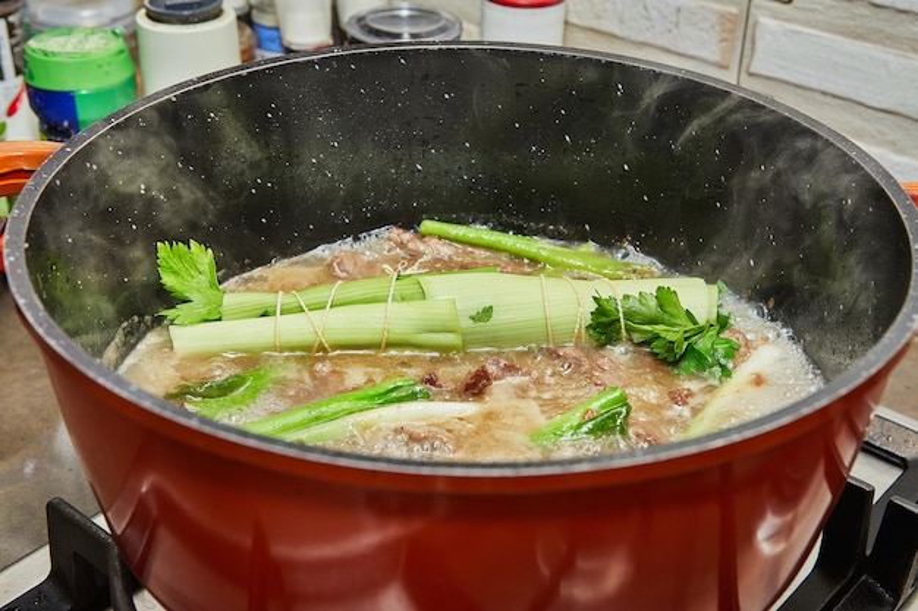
- i need the depth for the green onion near (535,249)
Report lengths in mm.
= 609
- Let me check the distance from the green onion near (535,249) to the piece of meat near (489,375). Report lengths in mm.
= 85
- what is distance of the bundle of celery near (448,309) to the camera
Report lengths in mm.
= 557
- Camera-to-piece of meat near (489,375) range? Report lengths in mm.
= 539
- What's the distance from my viewpoint to the point at (427,481)? Report lengths in mm.
= 386
- what depth is the point at (505,147) at
Report lengths in mm.
= 613
- which of the point at (703,347) and the point at (911,32) does the camera see from farther away
= point at (911,32)
